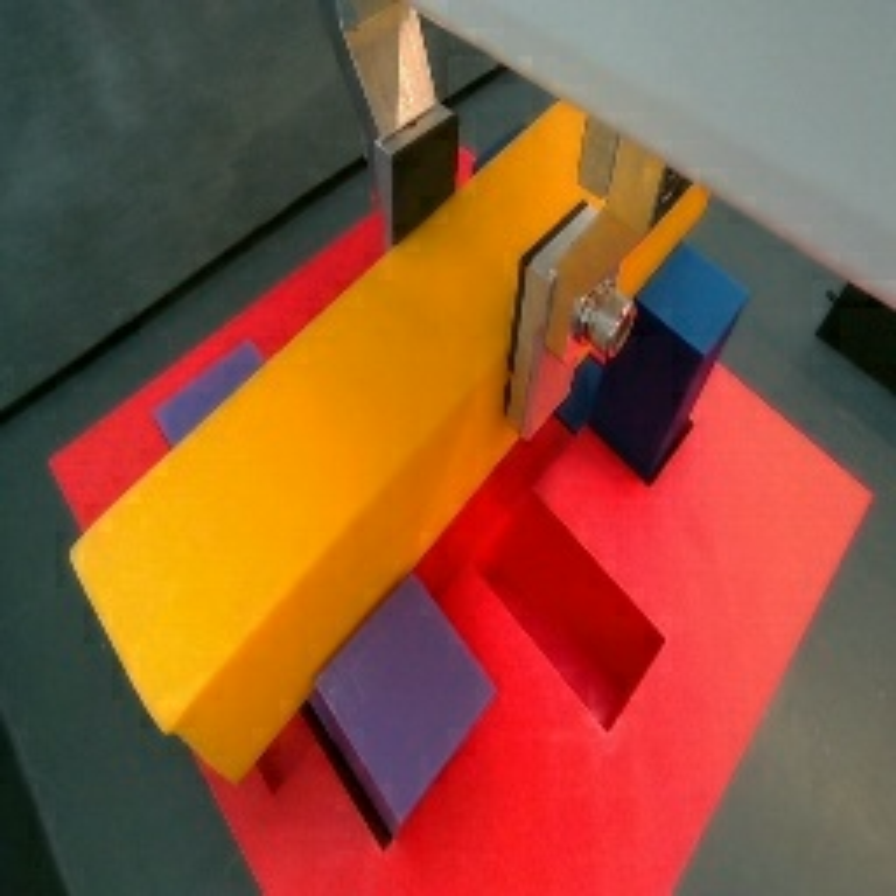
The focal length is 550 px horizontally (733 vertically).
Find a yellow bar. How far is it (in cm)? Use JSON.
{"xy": [225, 579], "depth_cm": 9.8}
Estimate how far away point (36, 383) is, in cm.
28.9
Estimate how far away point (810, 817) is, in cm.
21.3
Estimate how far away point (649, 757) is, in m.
0.17
